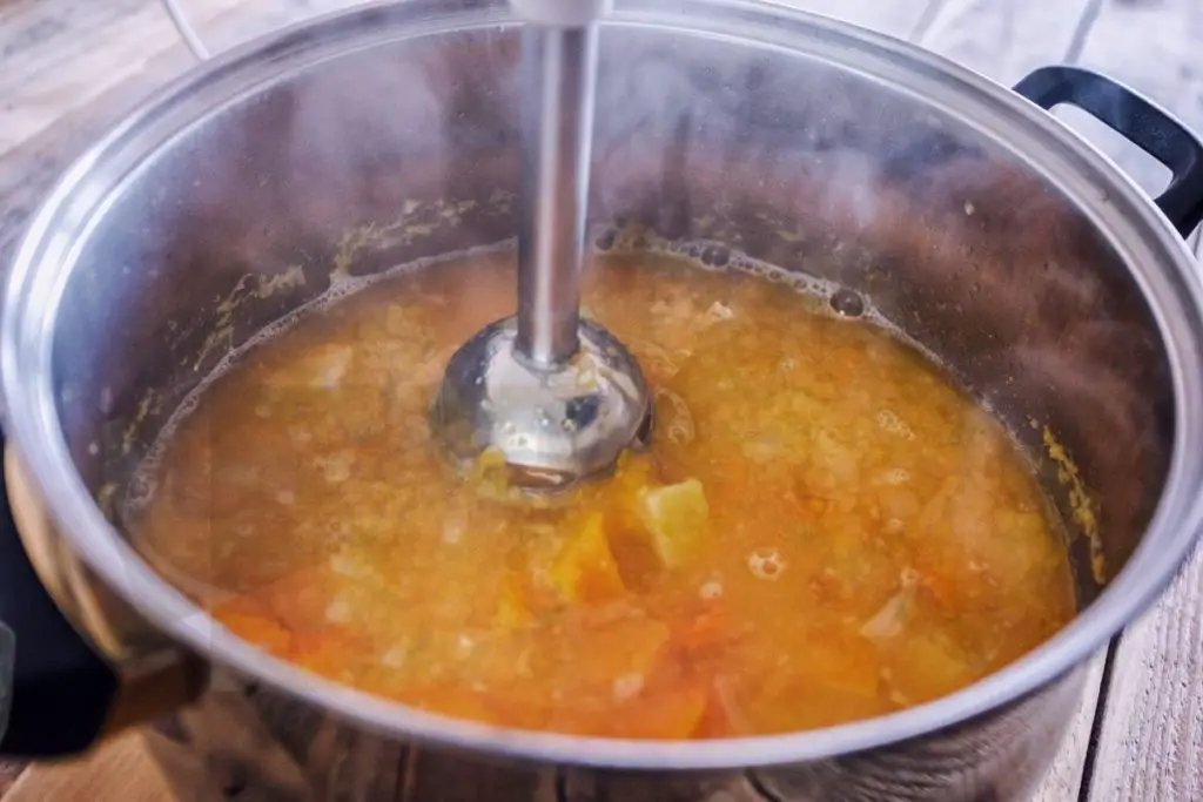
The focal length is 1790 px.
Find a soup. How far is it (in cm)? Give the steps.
Position in the image: (643, 563)
Endpoints: (145, 491), (1061, 541)
Apparent span = sqrt((1061 - 145)^2 + (541 - 491)^2) = 917 px
Real span: about 26.2 cm
Distance from the camera = focal length * real span / apparent span = 1790 * 26.2 / 917 = 51.1 cm
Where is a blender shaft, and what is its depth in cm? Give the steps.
Position in the image: (553, 187)
Endpoints: (546, 366), (560, 26)
Apparent span = sqrt((560 - 546)^2 + (366 - 26)^2) = 340 px
Real span: about 8.9 cm
Distance from the camera = focal length * real span / apparent span = 1790 * 8.9 / 340 = 46.9 cm
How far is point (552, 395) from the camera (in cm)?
51.2
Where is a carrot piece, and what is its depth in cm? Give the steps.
Position in the image: (587, 566)
Endpoints: (586, 601), (590, 516)
Apparent span = sqrt((590 - 586)^2 + (601 - 516)^2) = 85 px
Real span: about 2.4 cm
Distance from the camera = focal length * real span / apparent span = 1790 * 2.4 / 85 = 50.5 cm
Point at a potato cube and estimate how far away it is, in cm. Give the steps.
Position in the image: (674, 519)
Endpoints: (670, 485), (680, 564)
Apparent span = sqrt((680 - 670)^2 + (564 - 485)^2) = 80 px
Real span: about 2.3 cm
Distance from the camera = focal length * real span / apparent span = 1790 * 2.3 / 80 = 51.5 cm
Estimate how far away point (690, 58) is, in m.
0.549
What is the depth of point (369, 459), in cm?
52.6
